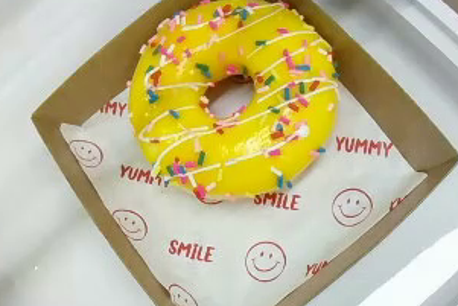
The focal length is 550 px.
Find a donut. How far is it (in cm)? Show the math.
Pixel: (251, 153)
Opposite edges: (130, 106), (336, 87)
Size in pixels = sqrt((336 - 130)^2 + (106 - 87)^2) = 207 px
True size ≈ 8.9 cm
Distance from the camera = focal length * true size / size in pixels = 550 * 8.9 / 207 = 23.6 cm
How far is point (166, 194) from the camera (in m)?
0.254
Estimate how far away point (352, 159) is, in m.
0.243
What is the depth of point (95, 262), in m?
0.254
